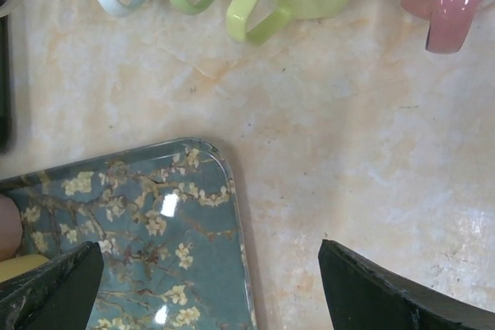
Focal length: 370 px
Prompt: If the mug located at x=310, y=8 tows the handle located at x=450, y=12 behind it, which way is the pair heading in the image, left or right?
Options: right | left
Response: left

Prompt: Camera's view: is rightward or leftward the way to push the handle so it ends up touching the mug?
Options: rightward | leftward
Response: leftward

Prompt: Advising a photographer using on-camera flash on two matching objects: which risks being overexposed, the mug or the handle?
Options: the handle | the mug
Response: the handle

